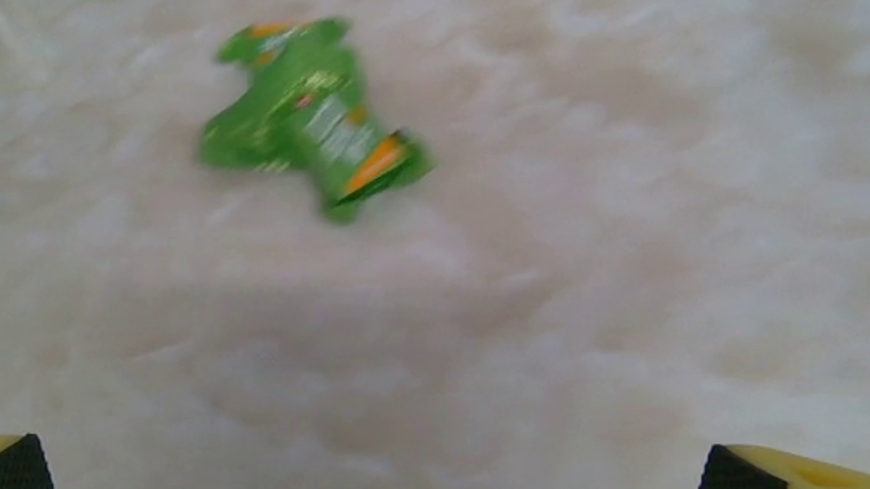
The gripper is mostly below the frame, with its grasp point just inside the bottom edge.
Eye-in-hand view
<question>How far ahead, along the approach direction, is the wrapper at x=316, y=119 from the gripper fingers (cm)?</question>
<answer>18.0cm forward.</answer>
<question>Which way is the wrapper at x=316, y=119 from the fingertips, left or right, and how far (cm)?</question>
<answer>I'd say 2.3cm left.</answer>
